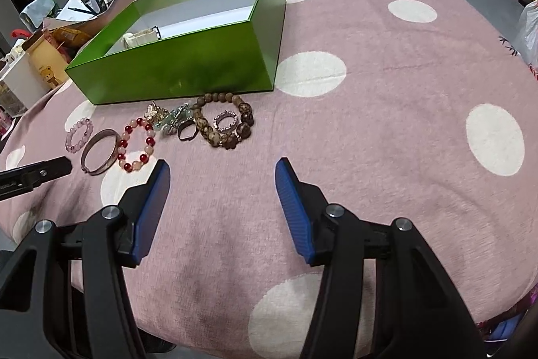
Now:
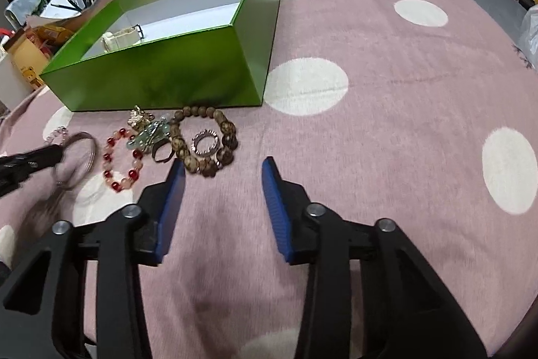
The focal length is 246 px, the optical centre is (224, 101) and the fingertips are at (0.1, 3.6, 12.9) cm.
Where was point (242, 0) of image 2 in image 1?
[256, 3]
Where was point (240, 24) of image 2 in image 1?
[256, 21]
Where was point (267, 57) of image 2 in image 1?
[277, 52]
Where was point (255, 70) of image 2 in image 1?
[267, 61]
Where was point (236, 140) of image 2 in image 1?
[253, 118]
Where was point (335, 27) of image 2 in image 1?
[335, 26]
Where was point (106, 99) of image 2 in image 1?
[129, 92]
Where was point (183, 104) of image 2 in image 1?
[204, 92]
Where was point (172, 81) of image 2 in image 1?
[192, 73]
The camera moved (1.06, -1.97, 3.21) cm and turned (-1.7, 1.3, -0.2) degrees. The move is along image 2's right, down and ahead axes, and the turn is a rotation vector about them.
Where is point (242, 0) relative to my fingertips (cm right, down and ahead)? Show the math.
In image 1: (256, 3)
Lens distortion: small
Without the rotation = (256, 3) rotated by (1.7, -1.3, 0.2) degrees = (251, -5)
Parallax in x = 251 - 242 = 9 px, too small to triangulate
Estimated depth ~ 16.1 cm
Right of the camera ~ 1.3 cm
Down from the camera ~ -7.0 cm
From the fingertips = (right, down, depth) - fingertips = (1.3, -7.0, 16.1) - (0.1, 3.6, 12.9) = (1.2, -10.6, 3.2) cm
Would the fingertips close on that exact spot? no
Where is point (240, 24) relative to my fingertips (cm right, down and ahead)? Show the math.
In image 1: (256, 21)
Lens distortion: too large to triangulate
Estimated depth ~ 15.3 cm
Right of the camera ~ 1.0 cm
Down from the camera ~ -5.0 cm
From the fingertips = (right, down, depth) - fingertips = (1.0, -5.0, 15.3) - (0.1, 3.6, 12.9) = (0.9, -8.6, 2.4) cm
Would the fingertips close on that exact spot? no
